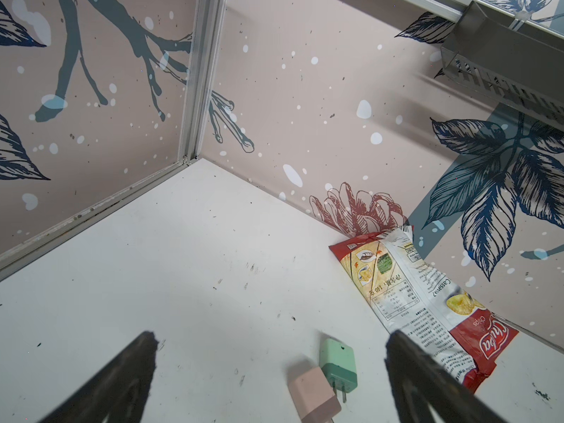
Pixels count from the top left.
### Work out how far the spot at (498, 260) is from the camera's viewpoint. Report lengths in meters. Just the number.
0.553

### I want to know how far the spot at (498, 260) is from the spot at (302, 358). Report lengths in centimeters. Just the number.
51.2

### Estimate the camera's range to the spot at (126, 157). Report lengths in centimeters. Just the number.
44.3

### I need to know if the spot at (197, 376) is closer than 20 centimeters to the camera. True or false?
false

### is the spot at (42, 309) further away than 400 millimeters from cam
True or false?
false

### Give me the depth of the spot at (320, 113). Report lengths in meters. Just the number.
0.511

